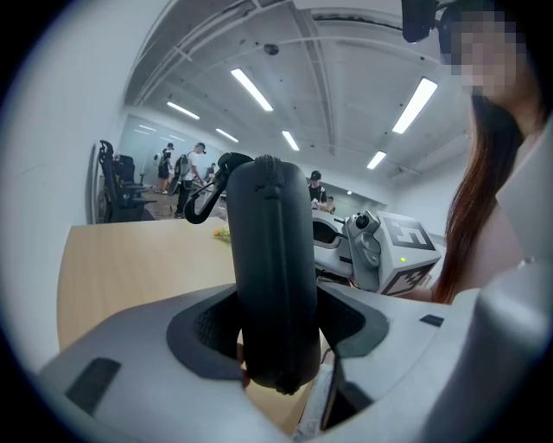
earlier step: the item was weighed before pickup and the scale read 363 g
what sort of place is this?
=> it's an indoor room like an office or lab, with a wooden table and strip lights on the ceiling.
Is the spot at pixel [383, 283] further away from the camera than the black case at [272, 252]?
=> Yes
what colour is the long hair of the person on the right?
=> reddish brown
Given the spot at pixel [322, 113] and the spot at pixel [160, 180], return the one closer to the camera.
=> The spot at pixel [322, 113]
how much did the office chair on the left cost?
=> can't tell from the photo
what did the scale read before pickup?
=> 363 g
